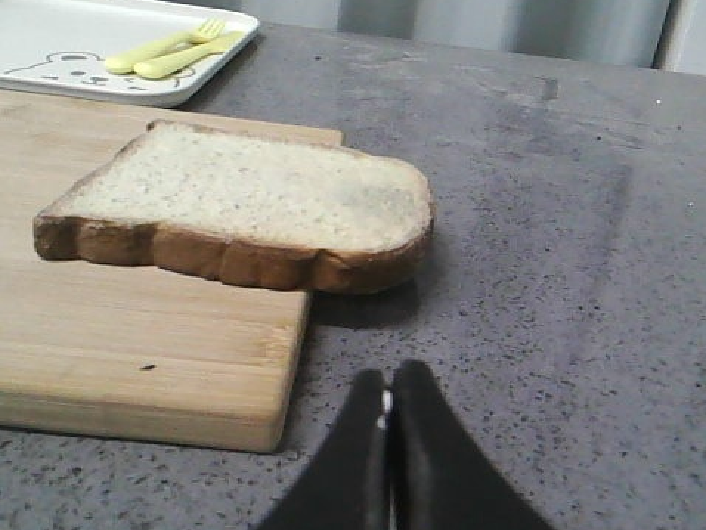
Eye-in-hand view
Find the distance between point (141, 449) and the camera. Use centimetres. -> approx. 21.7 centimetres
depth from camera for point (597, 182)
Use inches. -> approx. 17.1 inches
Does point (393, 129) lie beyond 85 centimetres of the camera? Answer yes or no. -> no
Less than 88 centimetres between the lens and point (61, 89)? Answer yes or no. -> yes
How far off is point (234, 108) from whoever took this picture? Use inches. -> approx. 19.2 inches
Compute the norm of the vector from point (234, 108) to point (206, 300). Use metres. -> approx. 0.263 metres
